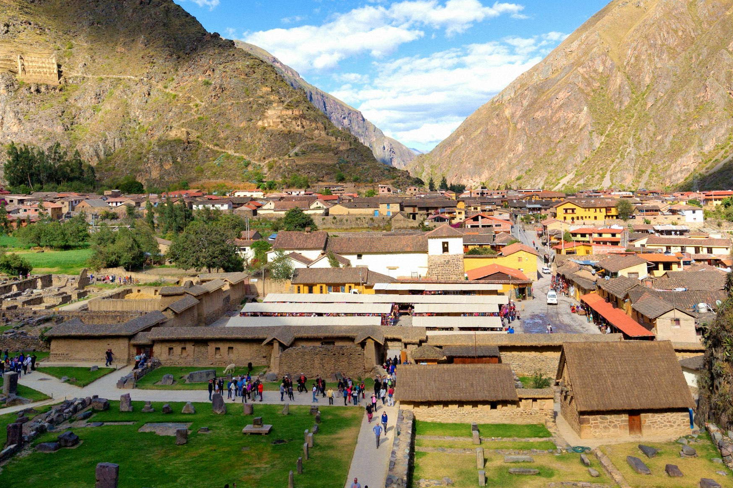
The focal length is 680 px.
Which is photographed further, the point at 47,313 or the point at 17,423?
the point at 47,313

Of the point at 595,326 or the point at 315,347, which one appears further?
the point at 595,326

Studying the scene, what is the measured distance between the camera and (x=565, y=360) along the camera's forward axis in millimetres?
30807

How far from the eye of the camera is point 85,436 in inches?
1154

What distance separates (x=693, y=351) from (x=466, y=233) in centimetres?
4175

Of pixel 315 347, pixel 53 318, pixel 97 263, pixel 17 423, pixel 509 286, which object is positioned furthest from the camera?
pixel 97 263

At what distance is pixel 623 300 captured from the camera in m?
49.0

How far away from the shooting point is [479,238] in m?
73.6

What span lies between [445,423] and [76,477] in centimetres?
1500

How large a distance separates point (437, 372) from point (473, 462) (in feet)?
18.3

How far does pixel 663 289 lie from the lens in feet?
162

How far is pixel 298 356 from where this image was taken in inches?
1469

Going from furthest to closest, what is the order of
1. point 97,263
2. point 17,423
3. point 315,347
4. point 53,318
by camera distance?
point 97,263
point 53,318
point 315,347
point 17,423

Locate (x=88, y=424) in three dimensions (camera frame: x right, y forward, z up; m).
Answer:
(-12.16, 30.91, -7.60)

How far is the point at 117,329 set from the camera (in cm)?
4069

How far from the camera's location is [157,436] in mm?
29314

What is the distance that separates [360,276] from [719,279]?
2703 cm

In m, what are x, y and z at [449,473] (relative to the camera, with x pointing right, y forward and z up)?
(2.94, 26.34, -8.01)

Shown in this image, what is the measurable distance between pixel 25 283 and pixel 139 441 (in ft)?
127

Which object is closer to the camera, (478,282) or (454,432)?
(454,432)

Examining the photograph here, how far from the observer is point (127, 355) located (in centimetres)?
4080

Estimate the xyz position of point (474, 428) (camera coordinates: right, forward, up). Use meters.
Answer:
(4.50, 30.58, -7.53)

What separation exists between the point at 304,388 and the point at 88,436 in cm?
1067
